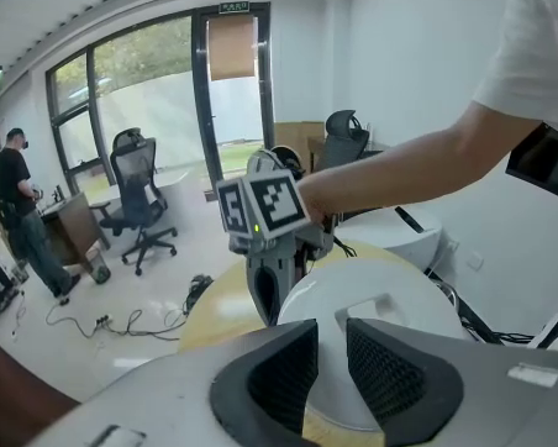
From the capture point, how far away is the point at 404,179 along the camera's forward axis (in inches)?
7.52

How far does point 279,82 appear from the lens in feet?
6.091

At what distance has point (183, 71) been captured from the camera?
1.856m

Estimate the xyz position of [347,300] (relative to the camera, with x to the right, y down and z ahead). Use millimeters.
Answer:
(47, 56, 121)

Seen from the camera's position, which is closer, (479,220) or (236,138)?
(479,220)

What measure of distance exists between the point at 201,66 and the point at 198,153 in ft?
3.546

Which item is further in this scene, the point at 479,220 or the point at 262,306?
the point at 479,220

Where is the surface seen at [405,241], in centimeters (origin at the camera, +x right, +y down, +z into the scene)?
(63.0, 9.6, 79.7)

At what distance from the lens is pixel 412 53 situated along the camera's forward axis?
2.384 ft

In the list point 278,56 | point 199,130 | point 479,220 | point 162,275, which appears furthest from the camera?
point 199,130

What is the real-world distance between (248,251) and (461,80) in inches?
47.67

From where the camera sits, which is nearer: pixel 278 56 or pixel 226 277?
pixel 226 277

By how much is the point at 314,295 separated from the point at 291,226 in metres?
0.080

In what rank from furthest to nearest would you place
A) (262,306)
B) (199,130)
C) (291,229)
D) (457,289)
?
(199,130) → (457,289) → (262,306) → (291,229)

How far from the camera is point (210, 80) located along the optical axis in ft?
6.446

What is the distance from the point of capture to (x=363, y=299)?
11.7 cm

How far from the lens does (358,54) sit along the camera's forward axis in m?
1.280

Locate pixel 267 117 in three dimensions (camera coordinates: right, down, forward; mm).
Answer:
(-197, -1337, 2235)

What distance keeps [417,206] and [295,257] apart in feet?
3.913

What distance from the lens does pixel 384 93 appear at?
1113mm

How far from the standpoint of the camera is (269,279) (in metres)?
0.247

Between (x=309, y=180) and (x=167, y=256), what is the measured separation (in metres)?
1.872

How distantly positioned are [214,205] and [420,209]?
2.367 metres
